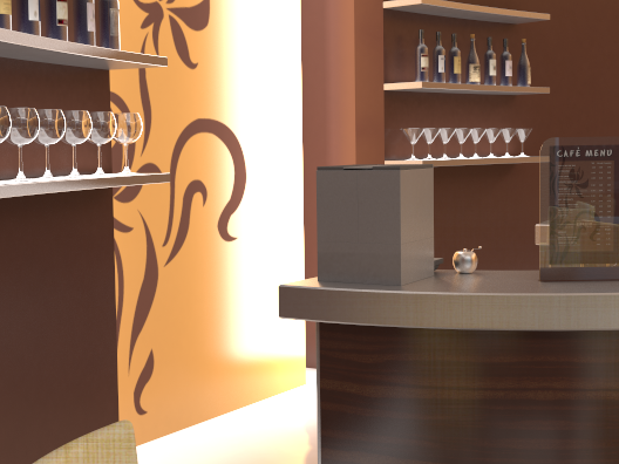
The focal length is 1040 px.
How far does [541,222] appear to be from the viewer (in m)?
3.02

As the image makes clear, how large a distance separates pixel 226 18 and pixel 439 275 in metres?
3.00

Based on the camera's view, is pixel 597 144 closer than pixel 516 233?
Yes

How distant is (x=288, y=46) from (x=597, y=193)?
3.53 meters

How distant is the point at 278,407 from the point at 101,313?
2.34 m

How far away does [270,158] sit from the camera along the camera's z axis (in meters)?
6.14

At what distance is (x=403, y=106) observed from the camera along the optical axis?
19.2ft

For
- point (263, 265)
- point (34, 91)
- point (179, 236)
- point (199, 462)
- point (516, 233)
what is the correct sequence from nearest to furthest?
1. point (34, 91)
2. point (199, 462)
3. point (179, 236)
4. point (263, 265)
5. point (516, 233)

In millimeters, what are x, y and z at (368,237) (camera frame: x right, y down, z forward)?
(170, 15, 3005)

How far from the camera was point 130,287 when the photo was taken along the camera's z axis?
16.9 ft

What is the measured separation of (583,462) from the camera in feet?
9.43

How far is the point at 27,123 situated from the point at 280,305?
927 millimetres

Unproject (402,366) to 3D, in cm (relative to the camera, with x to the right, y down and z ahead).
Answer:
(26, 38, 293)

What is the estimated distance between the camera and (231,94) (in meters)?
5.80

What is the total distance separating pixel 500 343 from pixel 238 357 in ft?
10.6

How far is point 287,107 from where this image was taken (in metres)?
6.28

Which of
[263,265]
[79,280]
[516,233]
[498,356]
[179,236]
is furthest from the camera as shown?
[516,233]

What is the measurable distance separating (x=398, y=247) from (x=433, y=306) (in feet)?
0.72

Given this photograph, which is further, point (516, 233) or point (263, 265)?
point (516, 233)

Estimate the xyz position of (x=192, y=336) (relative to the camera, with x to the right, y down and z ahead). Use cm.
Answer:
(-63, 56, 558)

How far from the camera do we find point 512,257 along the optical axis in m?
6.68

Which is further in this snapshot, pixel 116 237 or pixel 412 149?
pixel 412 149

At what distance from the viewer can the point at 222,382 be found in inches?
229
